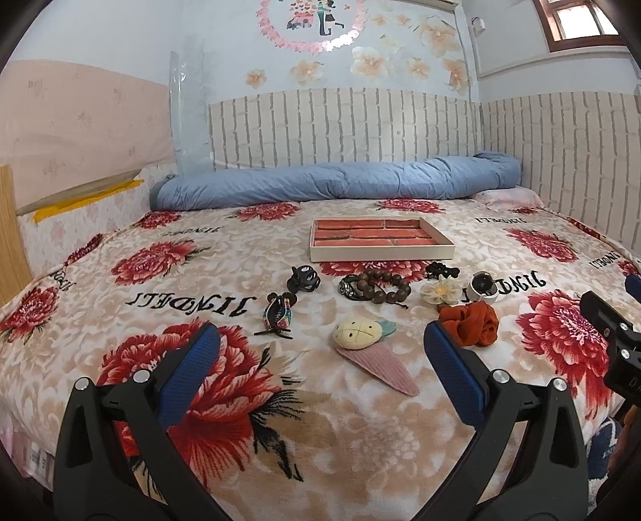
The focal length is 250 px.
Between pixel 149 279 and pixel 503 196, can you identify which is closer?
pixel 149 279

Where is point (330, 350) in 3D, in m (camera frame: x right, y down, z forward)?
(0.012, 0.116, 0.285)

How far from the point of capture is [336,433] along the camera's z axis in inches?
6.89

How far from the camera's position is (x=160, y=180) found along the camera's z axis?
1.155 m

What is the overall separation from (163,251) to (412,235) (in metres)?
0.703

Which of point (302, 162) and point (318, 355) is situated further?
point (302, 162)

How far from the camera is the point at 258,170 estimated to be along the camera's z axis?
1.203m

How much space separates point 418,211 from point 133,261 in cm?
97.1

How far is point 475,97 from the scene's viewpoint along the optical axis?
1.213m

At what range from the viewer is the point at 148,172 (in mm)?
1033

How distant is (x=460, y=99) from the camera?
123.1 centimetres

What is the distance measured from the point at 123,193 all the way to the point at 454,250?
1291mm

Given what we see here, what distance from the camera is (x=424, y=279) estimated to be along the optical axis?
1.439 ft

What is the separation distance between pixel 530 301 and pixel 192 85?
6.219 feet

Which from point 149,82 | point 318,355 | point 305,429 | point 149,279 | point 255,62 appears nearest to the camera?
point 305,429

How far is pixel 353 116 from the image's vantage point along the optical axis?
4.330ft

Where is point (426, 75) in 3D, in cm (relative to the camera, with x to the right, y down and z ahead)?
(69.0, -116.3, 118.2)
